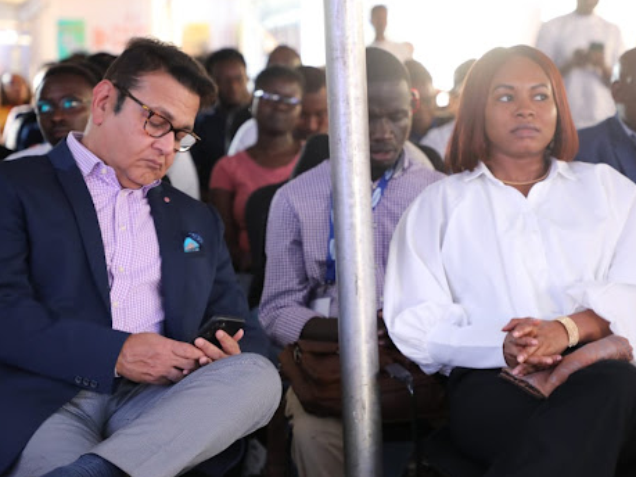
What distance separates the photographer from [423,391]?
115 inches

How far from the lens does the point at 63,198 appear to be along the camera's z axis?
2.65m

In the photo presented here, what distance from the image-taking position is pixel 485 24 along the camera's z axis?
6.71 meters

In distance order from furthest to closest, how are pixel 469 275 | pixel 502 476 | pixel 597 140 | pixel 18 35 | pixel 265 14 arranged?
pixel 18 35 → pixel 265 14 → pixel 597 140 → pixel 469 275 → pixel 502 476

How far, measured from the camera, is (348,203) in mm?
2359

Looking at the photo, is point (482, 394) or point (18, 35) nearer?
point (482, 394)

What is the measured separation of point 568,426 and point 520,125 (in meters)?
0.91

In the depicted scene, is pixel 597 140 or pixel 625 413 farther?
pixel 597 140

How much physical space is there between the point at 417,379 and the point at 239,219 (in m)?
2.03

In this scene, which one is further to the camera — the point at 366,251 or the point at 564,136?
the point at 564,136

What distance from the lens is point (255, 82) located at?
17.0 ft

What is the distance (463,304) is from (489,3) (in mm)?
4233

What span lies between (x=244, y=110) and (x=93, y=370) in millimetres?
3873

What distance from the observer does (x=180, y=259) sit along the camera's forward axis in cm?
275

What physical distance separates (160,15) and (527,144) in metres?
11.4

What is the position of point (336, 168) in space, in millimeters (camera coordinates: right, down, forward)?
(38, -148, 2368)

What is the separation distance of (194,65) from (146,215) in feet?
1.29

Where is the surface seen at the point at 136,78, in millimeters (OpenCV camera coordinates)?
(-442, -389, 2722)

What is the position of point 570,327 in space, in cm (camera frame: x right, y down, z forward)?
(61, 21, 268)

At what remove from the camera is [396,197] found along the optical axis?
138 inches

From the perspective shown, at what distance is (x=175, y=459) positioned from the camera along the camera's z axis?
7.56 feet

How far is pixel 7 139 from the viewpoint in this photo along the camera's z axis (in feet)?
23.8

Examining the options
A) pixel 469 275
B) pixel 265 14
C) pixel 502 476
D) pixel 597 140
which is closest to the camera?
pixel 502 476
